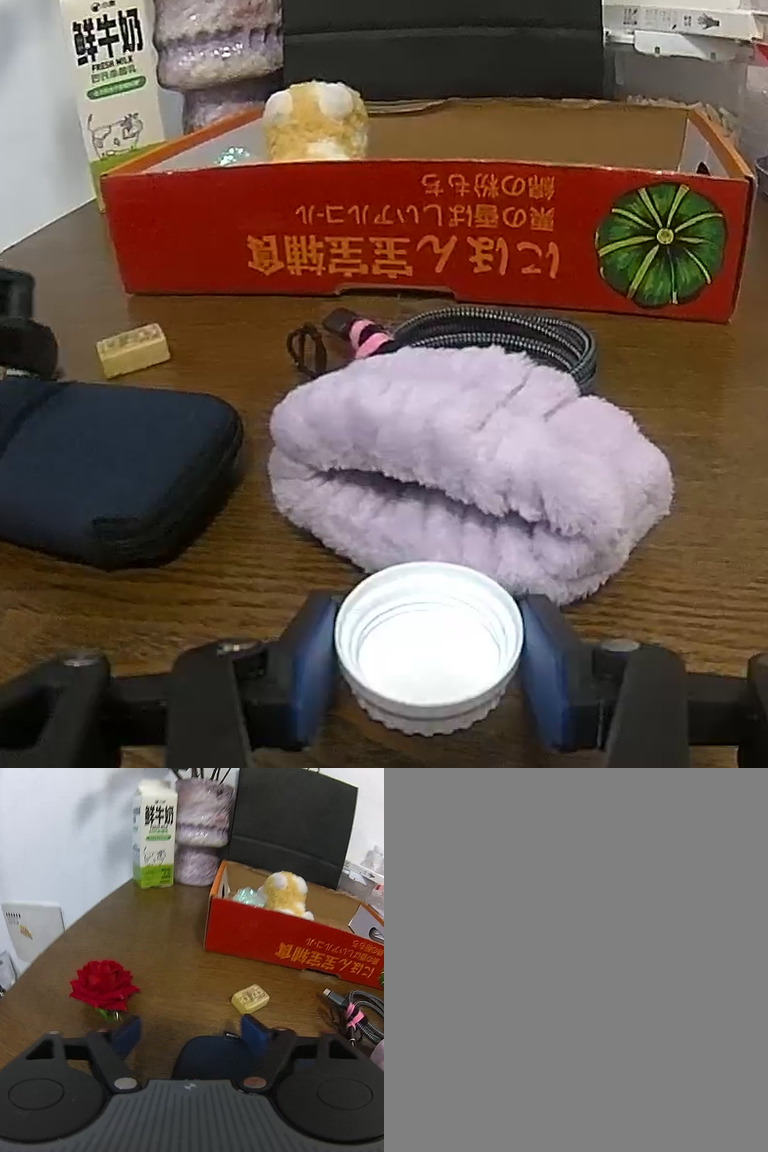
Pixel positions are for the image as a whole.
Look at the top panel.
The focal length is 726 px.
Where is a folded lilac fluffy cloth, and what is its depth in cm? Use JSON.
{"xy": [477, 472], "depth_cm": 16.1}
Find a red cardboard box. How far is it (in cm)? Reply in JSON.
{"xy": [428, 237], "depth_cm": 31.9}
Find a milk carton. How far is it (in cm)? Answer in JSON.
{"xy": [111, 62], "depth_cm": 49.3}
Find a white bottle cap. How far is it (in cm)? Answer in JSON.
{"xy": [428, 652], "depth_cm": 12.9}
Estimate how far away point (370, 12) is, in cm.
48.3
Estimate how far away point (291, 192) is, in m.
0.319
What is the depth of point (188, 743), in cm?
7.0
